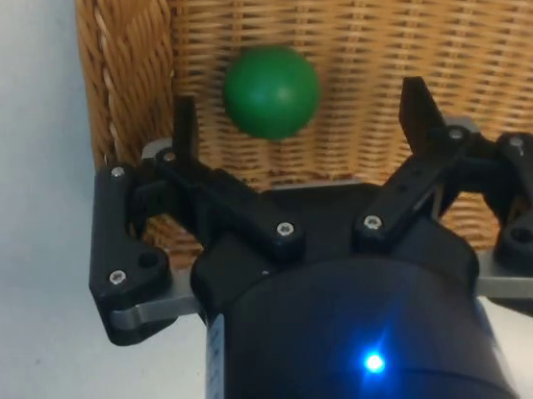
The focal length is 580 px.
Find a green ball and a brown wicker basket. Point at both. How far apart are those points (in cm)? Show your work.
Green ball: at (272, 90), depth ≈ 25.9 cm
Brown wicker basket: at (130, 43), depth ≈ 24.1 cm
Gap across the image ≈ 6.2 cm
Depth gap = 25.9 - 24.1 = 1.8 cm
Total distance = √(gap across the image² + depth gap²) = √(6.2² + 1.8²) = 6.5 cm
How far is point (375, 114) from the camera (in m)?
0.309
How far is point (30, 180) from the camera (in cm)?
35.0
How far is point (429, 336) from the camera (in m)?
0.104
